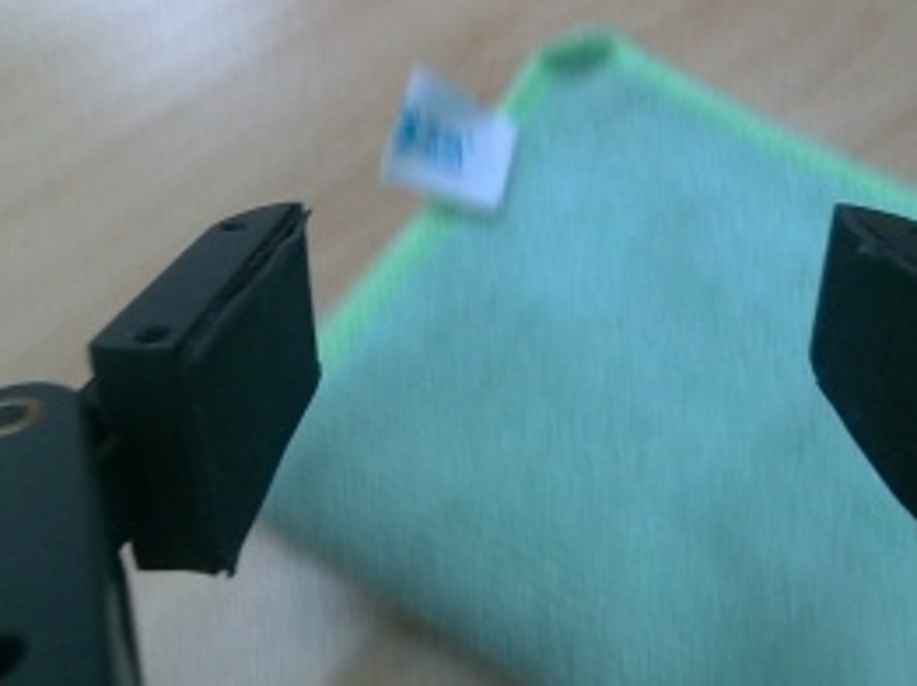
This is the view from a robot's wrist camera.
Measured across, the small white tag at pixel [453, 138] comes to 1.1 inches.
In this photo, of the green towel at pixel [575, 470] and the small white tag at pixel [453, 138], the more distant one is the small white tag.
